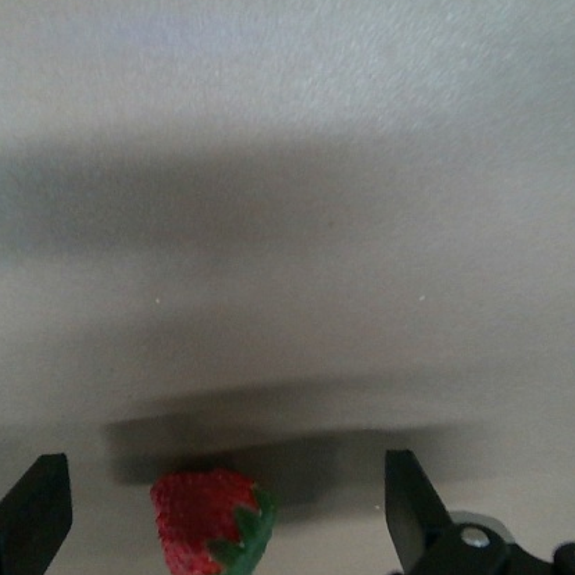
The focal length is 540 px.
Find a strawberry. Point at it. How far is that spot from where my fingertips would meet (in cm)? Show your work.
Where the fingertips would meet: at (229, 465), depth: about 16.4 cm
Strawberry: at (215, 517), depth: about 14.3 cm
Forward = object depth - fingertip depth = 14.3 - 16.4 = -2.1 cm
Right of the fingertips: about -0.2 cm
Down from the fingertips: about 0.6 cm
Total distance = sqrt(forward^2 + right^2 + down^2) = sqrt((-2.1)^2 + (-0.2)^2 + 0.6^2) = 2.2 cm
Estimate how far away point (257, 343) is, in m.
0.15
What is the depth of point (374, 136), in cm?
13.2
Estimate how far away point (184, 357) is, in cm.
14.8
